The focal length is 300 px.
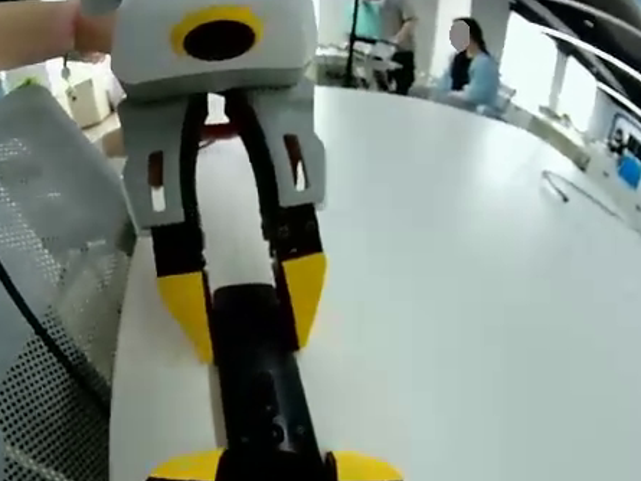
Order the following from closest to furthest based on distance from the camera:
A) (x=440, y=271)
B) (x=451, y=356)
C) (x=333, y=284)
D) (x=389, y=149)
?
(x=451, y=356)
(x=333, y=284)
(x=440, y=271)
(x=389, y=149)

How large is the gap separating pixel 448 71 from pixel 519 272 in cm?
209.2

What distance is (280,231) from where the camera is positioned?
13.5 cm

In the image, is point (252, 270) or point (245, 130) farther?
point (252, 270)

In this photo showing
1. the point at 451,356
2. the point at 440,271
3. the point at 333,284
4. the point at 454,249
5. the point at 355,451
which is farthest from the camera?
the point at 454,249

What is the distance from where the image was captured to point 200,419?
4.50 inches

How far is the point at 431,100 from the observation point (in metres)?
1.86

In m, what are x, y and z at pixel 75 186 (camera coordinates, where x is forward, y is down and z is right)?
(0.184, -0.055, -0.188)

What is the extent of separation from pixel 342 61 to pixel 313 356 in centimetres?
216.5

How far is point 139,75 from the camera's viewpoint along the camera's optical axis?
0.09 metres

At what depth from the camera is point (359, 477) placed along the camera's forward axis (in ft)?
0.23

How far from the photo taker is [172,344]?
142 millimetres

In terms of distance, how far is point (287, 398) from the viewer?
0.11 m

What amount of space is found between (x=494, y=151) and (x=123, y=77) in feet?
1.95

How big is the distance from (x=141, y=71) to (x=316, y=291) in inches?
4.82

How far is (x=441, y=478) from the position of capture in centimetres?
10.5

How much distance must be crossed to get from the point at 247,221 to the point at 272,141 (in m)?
0.11

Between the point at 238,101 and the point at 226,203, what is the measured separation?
127 millimetres

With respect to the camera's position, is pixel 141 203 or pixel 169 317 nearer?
pixel 141 203

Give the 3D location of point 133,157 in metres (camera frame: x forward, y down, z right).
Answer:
(0.113, -0.041, -0.079)

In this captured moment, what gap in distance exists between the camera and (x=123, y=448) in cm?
9.4

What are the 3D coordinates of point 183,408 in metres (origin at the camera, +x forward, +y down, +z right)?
(0.117, 0.078, -0.064)

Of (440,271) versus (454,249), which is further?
(454,249)
